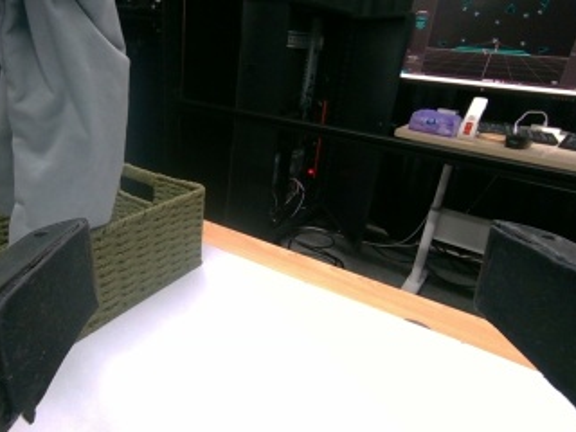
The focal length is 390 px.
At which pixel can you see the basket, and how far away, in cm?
(146, 224), 44.4 cm

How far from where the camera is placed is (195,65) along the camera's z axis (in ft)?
5.078

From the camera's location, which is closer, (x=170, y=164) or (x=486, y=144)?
(x=486, y=144)

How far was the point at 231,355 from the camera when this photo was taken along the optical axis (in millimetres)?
414

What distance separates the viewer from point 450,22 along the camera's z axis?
148.5 centimetres

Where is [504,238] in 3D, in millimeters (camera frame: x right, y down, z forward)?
(46, 5, 88)

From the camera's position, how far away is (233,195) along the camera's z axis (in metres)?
1.930

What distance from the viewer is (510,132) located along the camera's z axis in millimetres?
1368

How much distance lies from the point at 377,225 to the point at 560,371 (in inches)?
95.00

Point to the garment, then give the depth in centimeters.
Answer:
(53, 108), 27.4 centimeters

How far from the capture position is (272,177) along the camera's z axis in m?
1.881

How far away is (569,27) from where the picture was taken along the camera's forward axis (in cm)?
136.6

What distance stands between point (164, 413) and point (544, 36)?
64.25 inches

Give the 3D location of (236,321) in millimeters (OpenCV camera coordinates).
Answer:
(-62, 126, 464)

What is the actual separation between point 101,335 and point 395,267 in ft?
6.075

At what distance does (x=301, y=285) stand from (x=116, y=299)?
24.7 cm

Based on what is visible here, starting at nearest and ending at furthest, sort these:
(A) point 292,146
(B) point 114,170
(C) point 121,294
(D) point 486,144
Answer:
(B) point 114,170 < (C) point 121,294 < (D) point 486,144 < (A) point 292,146

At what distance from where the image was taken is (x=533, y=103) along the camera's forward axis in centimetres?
170.6

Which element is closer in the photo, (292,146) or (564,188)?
(564,188)
